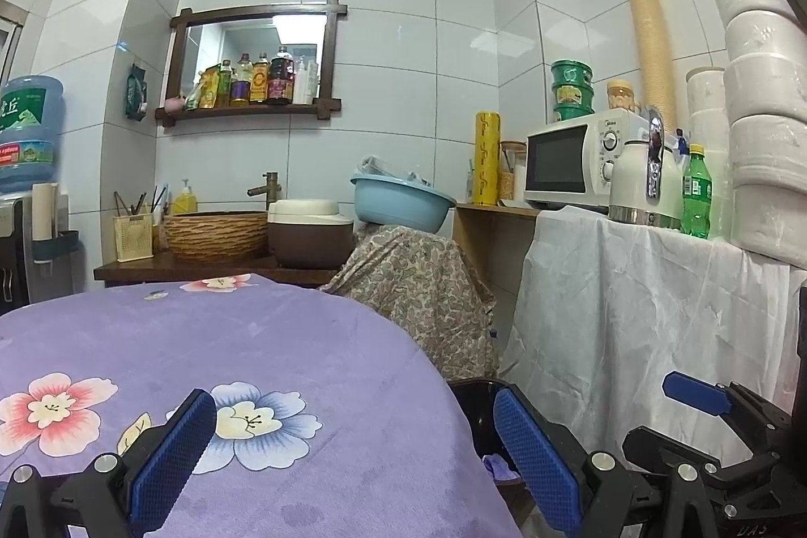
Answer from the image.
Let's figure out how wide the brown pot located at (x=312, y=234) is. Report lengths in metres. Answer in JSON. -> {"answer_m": 0.232}
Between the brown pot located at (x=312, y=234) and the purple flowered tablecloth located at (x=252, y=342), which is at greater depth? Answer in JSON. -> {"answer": "brown pot"}
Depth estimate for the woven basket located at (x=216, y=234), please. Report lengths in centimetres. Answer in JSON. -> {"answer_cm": 92.7}
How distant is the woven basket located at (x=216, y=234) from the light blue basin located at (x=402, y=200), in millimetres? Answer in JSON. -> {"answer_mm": 546}
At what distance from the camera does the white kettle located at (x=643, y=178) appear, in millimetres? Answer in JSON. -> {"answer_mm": 434}
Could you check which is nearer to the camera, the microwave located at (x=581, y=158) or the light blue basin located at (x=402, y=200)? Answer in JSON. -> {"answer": "microwave"}
